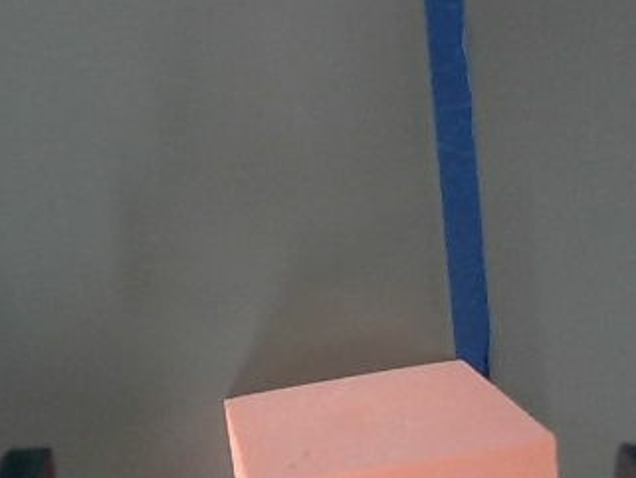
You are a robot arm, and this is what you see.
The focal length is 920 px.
Depth of the spot at pixel <46, 284> from the viewer?
=> 210 mm
Depth of the spot at pixel <153, 359> from the viewer?
=> 216 mm
Depth of the spot at pixel <62, 284> from the viewer?
=> 211 mm
Depth of the spot at pixel <155, 189> from the viewer?
=> 213 mm
Depth of the spot at pixel <383, 165> from the viewer?
=> 223 mm
Depth of the spot at pixel <68, 322> from the viewer?
=> 212 mm
Distance of the spot at pixel <276, 42> from the lens?
=> 216 mm
If you measured straight from the spot at pixel <68, 322> to the spot at pixel <276, 42> with a ruler, what would you get?
=> 82 mm
